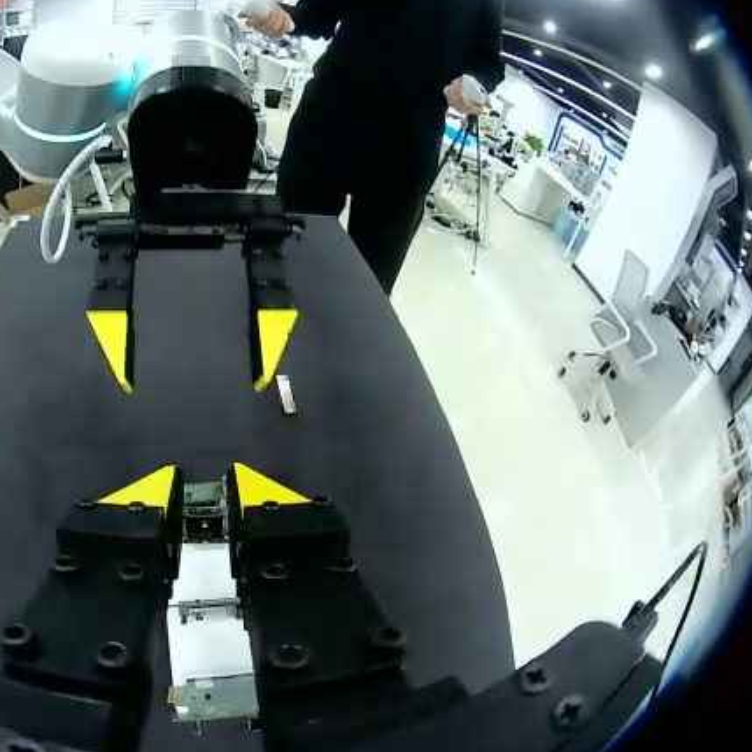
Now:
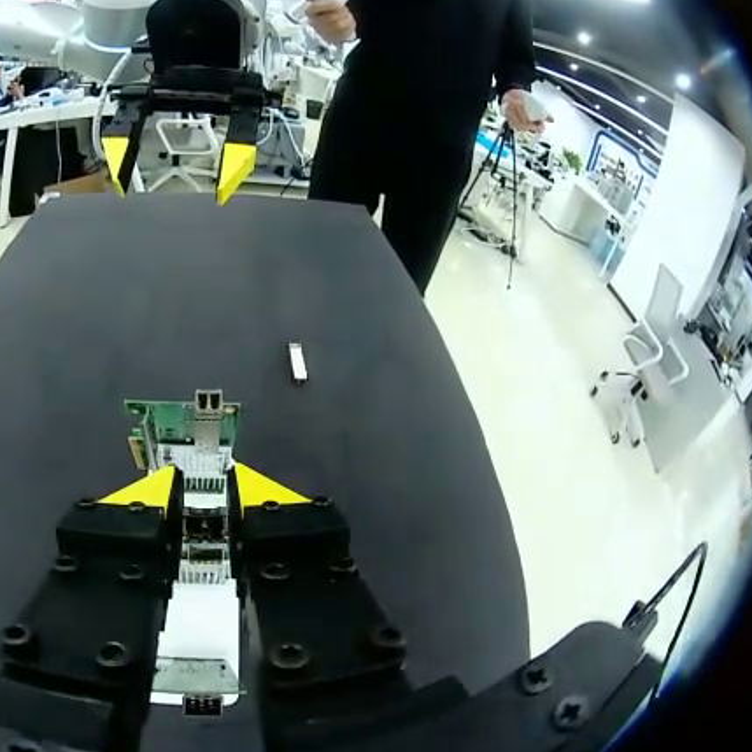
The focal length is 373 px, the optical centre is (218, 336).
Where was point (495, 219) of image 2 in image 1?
[458, 205]
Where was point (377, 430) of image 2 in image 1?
[362, 448]
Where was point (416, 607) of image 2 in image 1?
[407, 603]
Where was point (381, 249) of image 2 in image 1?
[352, 260]
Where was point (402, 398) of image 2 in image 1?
[382, 416]
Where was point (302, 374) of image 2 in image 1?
[289, 400]
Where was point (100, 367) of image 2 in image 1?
[96, 406]
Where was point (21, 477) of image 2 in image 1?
[37, 523]
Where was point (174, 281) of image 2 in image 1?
[157, 310]
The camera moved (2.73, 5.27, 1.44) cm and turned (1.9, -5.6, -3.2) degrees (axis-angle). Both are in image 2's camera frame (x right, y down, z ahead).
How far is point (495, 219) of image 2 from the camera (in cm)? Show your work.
Same point in image 1: (458, 205)
Lens distortion: too large to triangulate
Depth by eye ≈ 254.6 cm
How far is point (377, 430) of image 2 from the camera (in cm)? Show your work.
Same point in image 1: (362, 448)
Lens distortion: too large to triangulate
Depth by eye ≈ 34.7 cm
